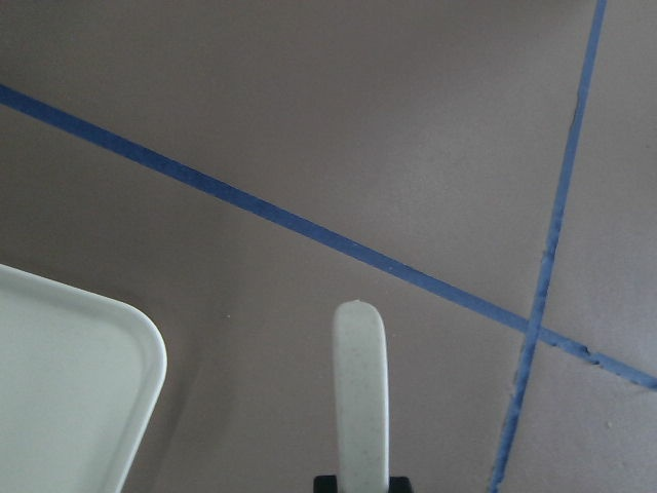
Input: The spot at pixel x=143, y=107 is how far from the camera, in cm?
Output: 27.3 centimetres.
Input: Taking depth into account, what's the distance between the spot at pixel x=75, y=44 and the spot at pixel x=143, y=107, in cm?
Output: 5.0 centimetres.
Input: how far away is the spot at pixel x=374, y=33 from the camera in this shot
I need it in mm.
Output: 331 millimetres.
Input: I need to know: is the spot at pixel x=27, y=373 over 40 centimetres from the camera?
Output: Nope.
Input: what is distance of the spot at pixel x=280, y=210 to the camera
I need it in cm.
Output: 28.8 centimetres.
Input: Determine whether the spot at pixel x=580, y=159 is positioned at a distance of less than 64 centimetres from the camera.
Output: Yep.
